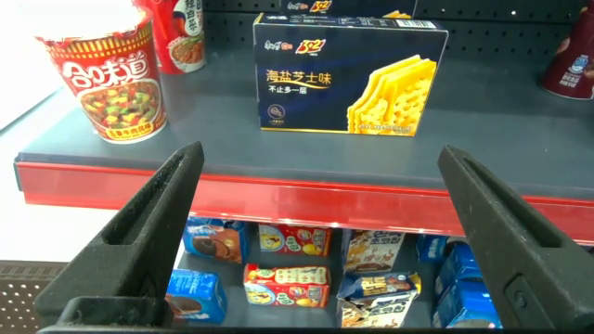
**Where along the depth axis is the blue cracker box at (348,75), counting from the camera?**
Roughly 25.6 cm.

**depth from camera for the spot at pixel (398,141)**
Roughly 29.1 cm.

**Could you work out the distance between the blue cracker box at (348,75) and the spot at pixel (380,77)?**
Roughly 2.7 cm.

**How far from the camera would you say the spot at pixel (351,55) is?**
Roughly 24.5 cm.

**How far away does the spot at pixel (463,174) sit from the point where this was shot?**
Roughly 11.3 cm.

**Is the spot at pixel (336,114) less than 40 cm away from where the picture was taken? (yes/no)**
Yes.

